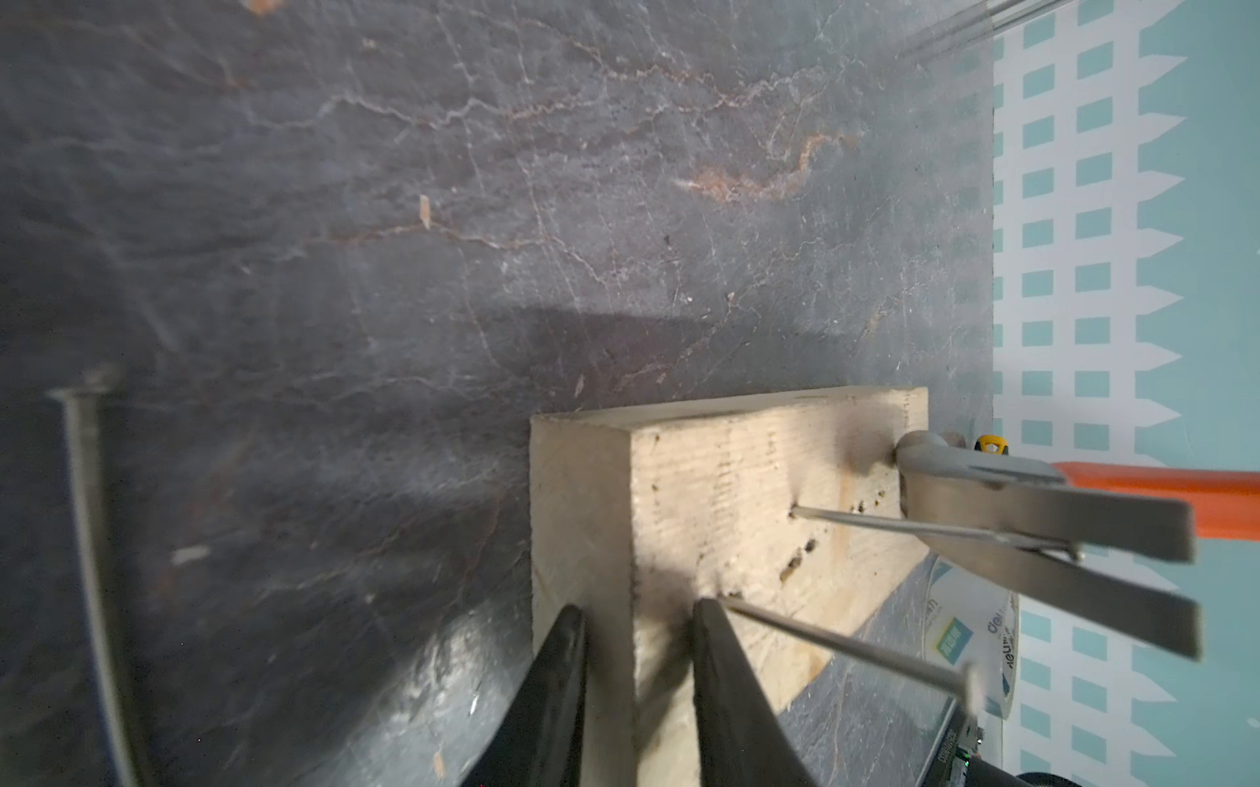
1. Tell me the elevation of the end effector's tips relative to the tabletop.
Approximately 3.1 cm
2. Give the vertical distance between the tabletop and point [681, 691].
Approximately 4.0 cm
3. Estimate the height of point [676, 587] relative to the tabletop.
Approximately 3.9 cm
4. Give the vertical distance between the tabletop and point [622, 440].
Approximately 3.7 cm
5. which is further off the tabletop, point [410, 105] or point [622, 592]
Point [622, 592]
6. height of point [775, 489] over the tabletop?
Approximately 3.9 cm
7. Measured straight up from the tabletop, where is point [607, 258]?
Approximately 0.0 cm
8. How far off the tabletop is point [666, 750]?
Approximately 4.0 cm
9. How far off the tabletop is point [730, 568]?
Approximately 4.0 cm
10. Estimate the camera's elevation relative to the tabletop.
Approximately 10.0 cm
